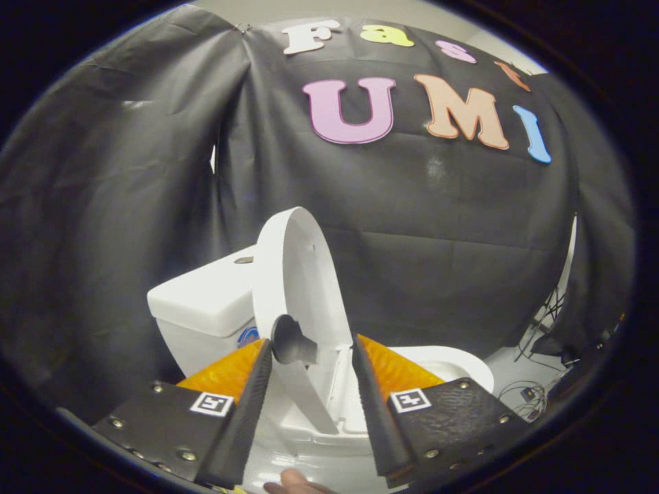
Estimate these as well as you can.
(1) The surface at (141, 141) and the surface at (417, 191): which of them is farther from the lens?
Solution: My answer is the surface at (417, 191).
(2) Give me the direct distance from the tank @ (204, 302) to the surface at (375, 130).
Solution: Straight line: 29.6 in.
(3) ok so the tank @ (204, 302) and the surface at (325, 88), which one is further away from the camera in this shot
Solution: The surface at (325, 88) is the farther one.
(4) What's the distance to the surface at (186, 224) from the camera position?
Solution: It's 19.5 in away.
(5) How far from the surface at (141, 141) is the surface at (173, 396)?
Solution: Best guess: 23.7 in.
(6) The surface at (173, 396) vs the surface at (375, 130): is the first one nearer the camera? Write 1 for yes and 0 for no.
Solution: 1
